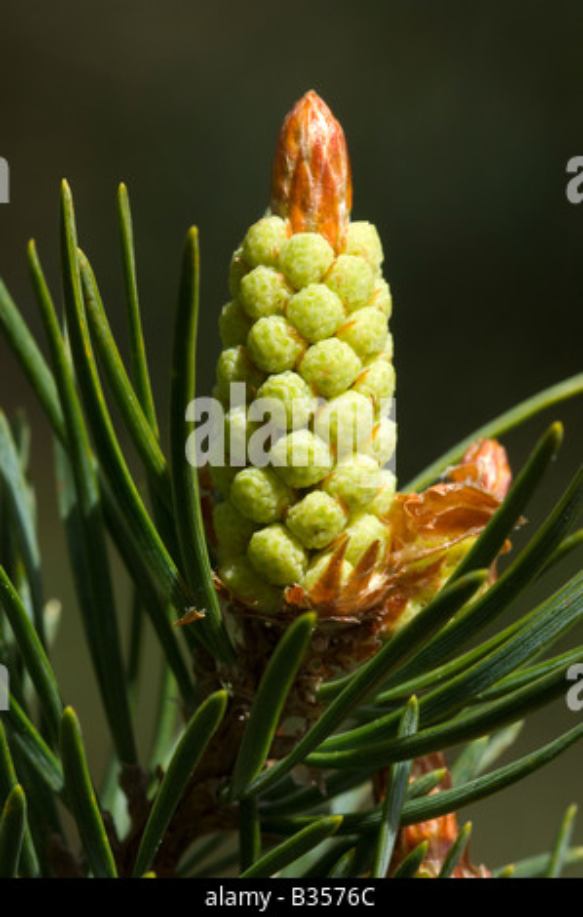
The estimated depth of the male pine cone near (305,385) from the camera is twelve centimetres.
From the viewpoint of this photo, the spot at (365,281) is twelve centimetres away.
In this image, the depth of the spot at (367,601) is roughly twelve centimetres.
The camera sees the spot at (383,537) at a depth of twelve centimetres.
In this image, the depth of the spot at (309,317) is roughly twelve centimetres.
